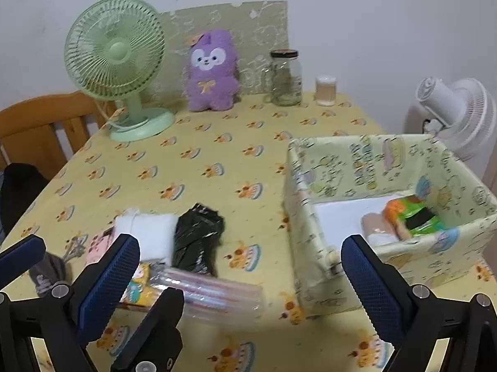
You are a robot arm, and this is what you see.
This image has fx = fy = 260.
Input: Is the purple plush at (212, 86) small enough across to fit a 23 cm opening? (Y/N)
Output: Y
